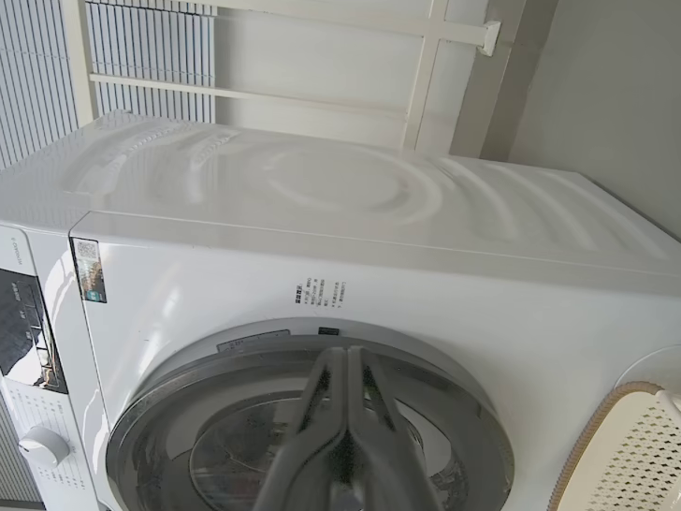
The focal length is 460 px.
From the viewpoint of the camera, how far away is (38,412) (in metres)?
0.510

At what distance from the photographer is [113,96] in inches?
44.09

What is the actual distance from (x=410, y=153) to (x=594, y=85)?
14.13 inches

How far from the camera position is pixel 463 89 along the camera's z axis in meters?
1.191

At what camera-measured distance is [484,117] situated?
3.694 ft

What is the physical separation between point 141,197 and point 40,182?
4.42 inches

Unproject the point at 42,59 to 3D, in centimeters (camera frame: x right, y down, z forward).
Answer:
(-70.4, -46.2, 106.7)

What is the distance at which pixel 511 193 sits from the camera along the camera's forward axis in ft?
2.171

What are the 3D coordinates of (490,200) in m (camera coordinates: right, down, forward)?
(0.200, -0.072, 0.623)

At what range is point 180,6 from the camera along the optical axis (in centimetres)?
104.1

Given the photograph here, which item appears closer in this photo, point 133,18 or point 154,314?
point 154,314

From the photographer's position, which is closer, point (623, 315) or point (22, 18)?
point (623, 315)

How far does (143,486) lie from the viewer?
50.3cm

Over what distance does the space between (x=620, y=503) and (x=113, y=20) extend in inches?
51.52

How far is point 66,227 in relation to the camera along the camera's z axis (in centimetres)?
41.0

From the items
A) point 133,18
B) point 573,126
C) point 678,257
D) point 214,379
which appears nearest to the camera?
point 214,379

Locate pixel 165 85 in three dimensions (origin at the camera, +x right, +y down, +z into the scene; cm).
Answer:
(-42.6, -40.8, 111.2)

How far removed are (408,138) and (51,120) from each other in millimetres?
896

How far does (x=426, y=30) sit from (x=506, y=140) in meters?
0.319

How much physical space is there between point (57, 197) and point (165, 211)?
111 millimetres

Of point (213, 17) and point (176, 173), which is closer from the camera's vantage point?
point (176, 173)

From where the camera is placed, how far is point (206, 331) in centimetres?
45.4

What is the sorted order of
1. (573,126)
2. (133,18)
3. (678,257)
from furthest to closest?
(133,18) → (573,126) → (678,257)
